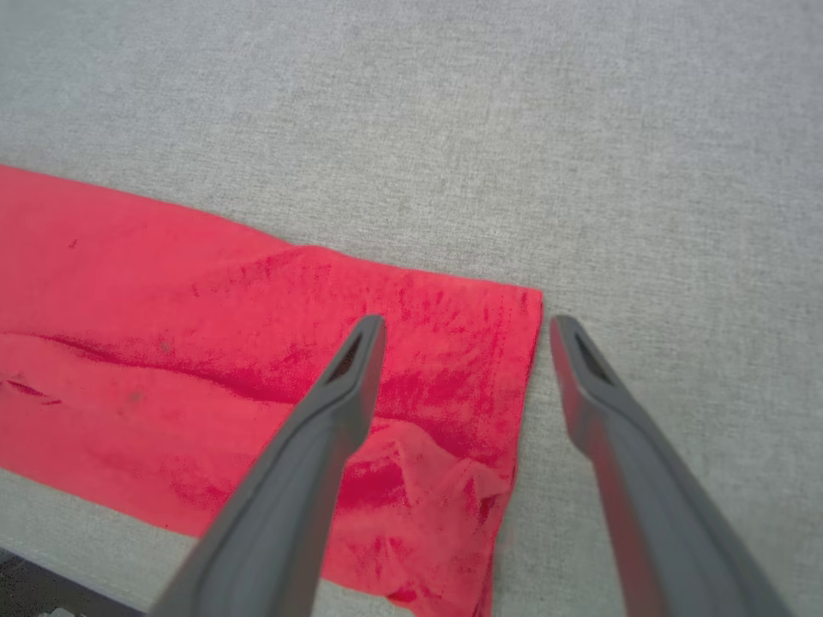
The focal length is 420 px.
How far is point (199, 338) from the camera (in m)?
0.189
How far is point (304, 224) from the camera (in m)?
0.201
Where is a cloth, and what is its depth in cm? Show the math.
Location: (134, 328)
Edge pixels: (167, 527), (239, 226)
Size in the image = √((239 − 167)² + (527 − 226)²) = 309 px
Physical size ≈ 13.7 cm
Distance = focal length × physical size ÷ size in the image = 420 × 13.7 ÷ 309 = 18.6 cm
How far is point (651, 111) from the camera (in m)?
0.202
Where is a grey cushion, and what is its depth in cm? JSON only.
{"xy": [717, 165], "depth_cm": 19.0}
